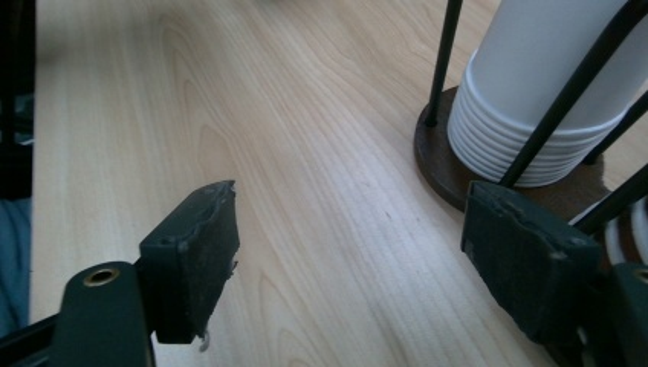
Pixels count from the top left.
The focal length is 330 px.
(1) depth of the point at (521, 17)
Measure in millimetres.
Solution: Looks like 131 millimetres.
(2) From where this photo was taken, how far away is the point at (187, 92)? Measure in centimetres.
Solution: Approximately 27.2 centimetres.
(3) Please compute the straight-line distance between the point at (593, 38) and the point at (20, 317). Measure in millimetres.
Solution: Just about 314 millimetres.
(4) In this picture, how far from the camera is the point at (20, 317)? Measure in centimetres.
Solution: The point at (20, 317) sits about 19.6 centimetres away.
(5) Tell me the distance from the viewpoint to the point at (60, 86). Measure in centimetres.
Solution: About 29.1 centimetres.
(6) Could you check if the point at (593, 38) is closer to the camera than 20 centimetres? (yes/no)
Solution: yes
